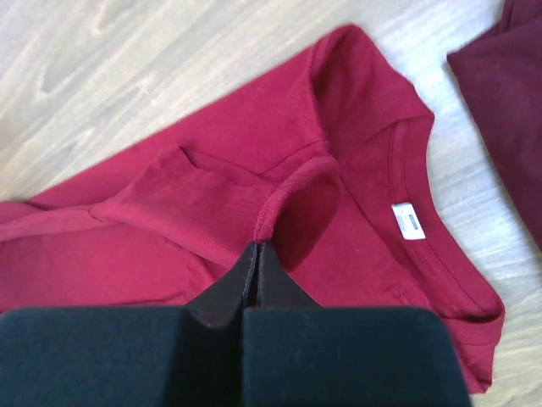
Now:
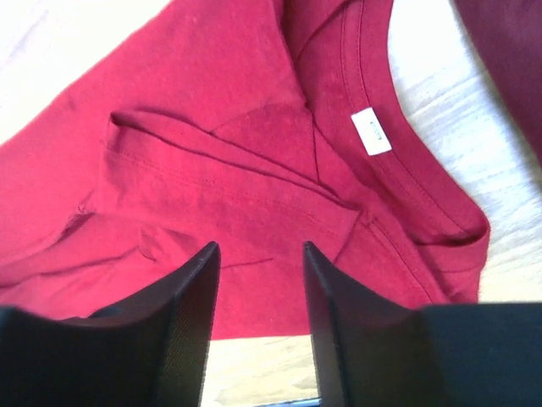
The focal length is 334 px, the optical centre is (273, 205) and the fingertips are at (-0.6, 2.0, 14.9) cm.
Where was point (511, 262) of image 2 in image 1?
[521, 340]
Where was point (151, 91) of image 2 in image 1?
[210, 143]
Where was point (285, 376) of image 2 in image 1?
out of view
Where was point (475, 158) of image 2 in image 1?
[493, 250]
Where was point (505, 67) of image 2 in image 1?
[519, 188]
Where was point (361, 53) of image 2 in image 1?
[405, 160]
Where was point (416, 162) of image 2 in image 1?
[444, 249]
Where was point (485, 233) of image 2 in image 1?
[501, 314]
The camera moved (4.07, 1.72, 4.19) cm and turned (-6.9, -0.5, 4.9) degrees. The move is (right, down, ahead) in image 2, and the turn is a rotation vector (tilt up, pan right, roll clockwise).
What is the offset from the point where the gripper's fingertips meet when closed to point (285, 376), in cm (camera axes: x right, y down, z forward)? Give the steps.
Same point in image 1: out of view, so can't triangulate
Depth: about 30.2 cm
Right of the camera = (x - centre x) * depth / focal length = (285 - 273) * 30.2 / 334 = 1.1 cm
Down from the camera = (y - centre y) * depth / focal length = (376 - 205) * 30.2 / 334 = 15.5 cm
Offset = (right, down, depth) - fingertips = (1.1, 15.5, 30.2) - (-0.6, 2.0, 14.9) = (1.7, 13.5, 15.3) cm
Would the fingertips close on that exact spot? no
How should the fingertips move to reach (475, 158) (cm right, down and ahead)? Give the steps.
Same point in image 1: (493, 250)
Lens distortion: small
With the camera's turn undone = (493, 250) rotated by (6.9, 0.5, -4.9) degrees = (497, 191)
Shift in y = 191 - 158 = 33 px
Pixels from centre = 191 - 205 = -14 px
Depth = (focal length * move down - pixels from centre * move ahead) / shift = (334 * 1.72 - (-14) * 4.19) / 33 = (574.48 - (-58.66)) / 33 = 633.14 / 33 = 19.2 cm
Right of the camera: about 11.8 cm
Down from the camera: about -2.7 cm
Offset = (right, down, depth) - fingertips = (11.8, -2.7, 19.2) - (-0.6, 2.0, 14.9) = (12.4, -4.7, 4.3) cm
Would the fingertips close on that exact spot? no
